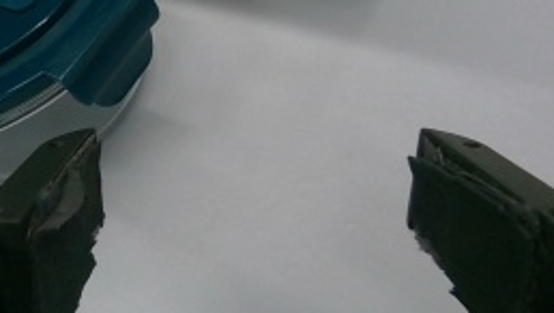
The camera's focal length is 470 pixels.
Out of the surface at (181,311) and the surface at (544,133), which one is the farther away? -> the surface at (544,133)
I'd like to know which is nearer the camera: the surface at (314,305) or the surface at (467,286). -> the surface at (467,286)
How much distance separates the camera from the surface at (432,65)? -> 8.8 inches
For this image, determine the depth of the surface at (162,161). -> 8.1 inches
From this vantage point, how far off is the surface at (389,61)? -> 8.9 inches
